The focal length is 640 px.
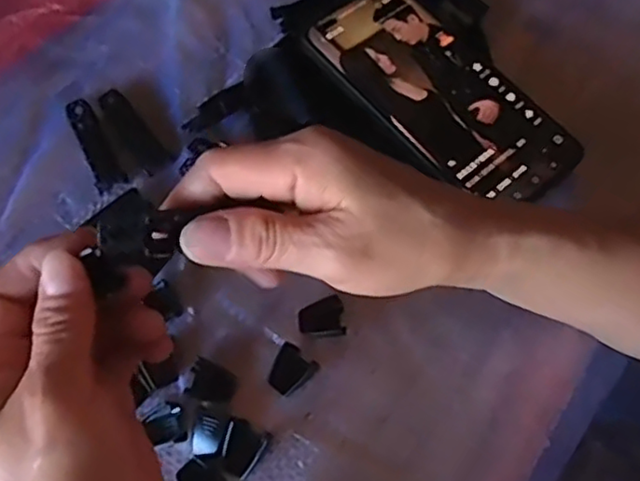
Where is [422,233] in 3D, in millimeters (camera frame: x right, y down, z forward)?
(37, -2, 231)

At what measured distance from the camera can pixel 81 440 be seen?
0.663 feet

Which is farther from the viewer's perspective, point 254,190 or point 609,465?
point 609,465

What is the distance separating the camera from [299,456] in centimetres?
29.7

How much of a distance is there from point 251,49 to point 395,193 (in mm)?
221

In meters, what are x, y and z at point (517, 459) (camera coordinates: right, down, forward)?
(0.091, 0.101, 0.295)

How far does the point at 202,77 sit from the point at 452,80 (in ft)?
0.50

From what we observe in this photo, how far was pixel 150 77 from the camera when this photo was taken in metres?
0.40

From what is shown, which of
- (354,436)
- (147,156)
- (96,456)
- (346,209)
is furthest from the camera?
(147,156)

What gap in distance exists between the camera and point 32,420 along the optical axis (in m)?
0.20

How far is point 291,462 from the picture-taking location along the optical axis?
29.6cm

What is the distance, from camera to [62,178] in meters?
0.36

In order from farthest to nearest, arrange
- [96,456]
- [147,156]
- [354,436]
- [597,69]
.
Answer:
1. [597,69]
2. [147,156]
3. [354,436]
4. [96,456]

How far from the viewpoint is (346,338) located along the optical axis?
0.32 meters

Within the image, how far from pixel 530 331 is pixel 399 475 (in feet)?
0.32

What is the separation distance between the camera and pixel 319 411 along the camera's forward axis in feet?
1.01

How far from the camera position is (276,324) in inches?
12.86

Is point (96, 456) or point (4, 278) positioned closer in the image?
point (96, 456)

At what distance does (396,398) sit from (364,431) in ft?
0.07

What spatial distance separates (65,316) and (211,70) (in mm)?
222

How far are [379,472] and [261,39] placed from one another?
0.28 meters

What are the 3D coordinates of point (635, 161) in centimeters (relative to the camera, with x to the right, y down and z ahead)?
(20.2, -5.1, 41.0)

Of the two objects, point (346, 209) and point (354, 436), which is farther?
point (354, 436)
